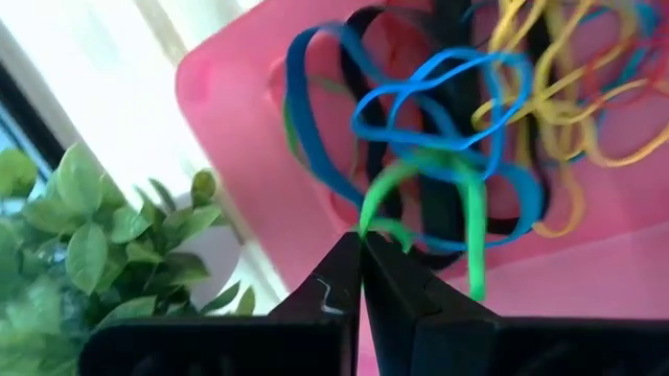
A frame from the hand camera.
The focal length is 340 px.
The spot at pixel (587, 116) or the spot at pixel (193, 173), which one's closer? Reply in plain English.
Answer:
In the depth comparison of the spot at pixel (193, 173) and the spot at pixel (587, 116), the closer one is the spot at pixel (587, 116).
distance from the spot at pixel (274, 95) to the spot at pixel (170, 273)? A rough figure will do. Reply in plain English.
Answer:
A string stretched from the spot at pixel (274, 95) to the spot at pixel (170, 273) would measure 11 centimetres.
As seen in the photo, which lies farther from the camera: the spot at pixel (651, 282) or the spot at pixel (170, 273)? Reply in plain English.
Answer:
Of the spot at pixel (651, 282) and the spot at pixel (170, 273), the one with the larger depth is the spot at pixel (651, 282).
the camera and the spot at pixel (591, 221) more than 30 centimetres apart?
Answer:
no
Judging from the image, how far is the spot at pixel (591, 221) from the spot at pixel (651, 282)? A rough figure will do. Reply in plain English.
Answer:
In the real scene, the spot at pixel (591, 221) and the spot at pixel (651, 282) are separated by 5 centimetres, point to point.
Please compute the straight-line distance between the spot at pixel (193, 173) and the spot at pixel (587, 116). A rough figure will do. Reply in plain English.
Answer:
Going straight from the spot at pixel (193, 173) to the spot at pixel (587, 116) covers 23 centimetres.
